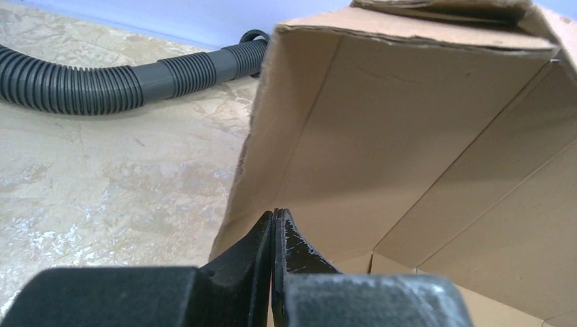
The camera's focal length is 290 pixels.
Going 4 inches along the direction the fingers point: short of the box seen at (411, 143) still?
No.

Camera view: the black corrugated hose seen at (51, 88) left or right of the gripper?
That's left.

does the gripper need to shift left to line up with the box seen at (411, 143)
No.

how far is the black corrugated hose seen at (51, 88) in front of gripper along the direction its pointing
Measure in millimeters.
152 millimeters from the fingertips.

